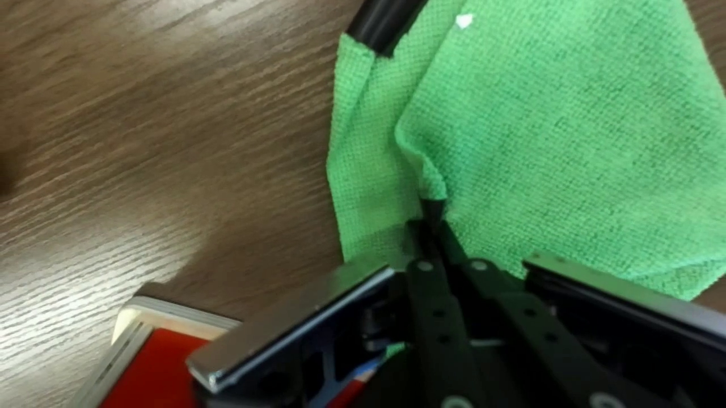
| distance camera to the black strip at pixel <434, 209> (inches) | 6.3 |
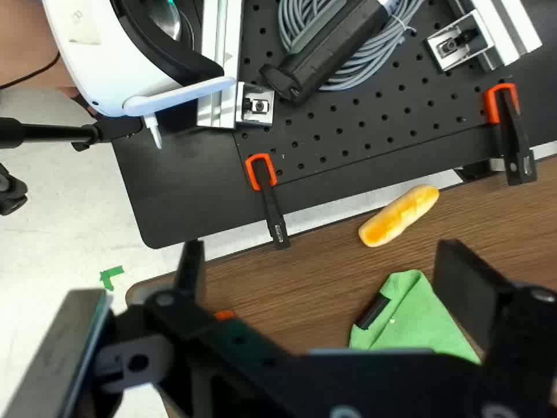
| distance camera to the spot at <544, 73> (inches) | 20.0 |
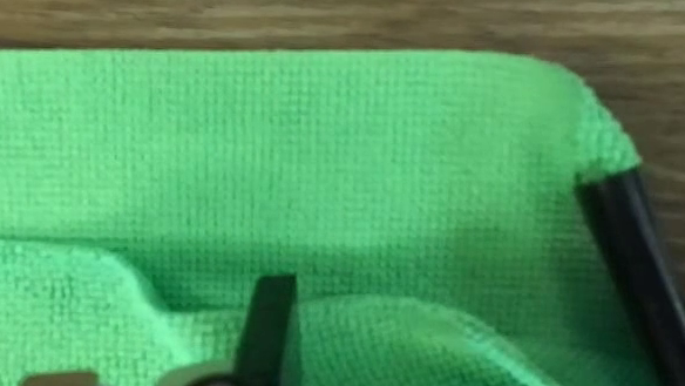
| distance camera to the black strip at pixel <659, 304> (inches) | 6.2 |
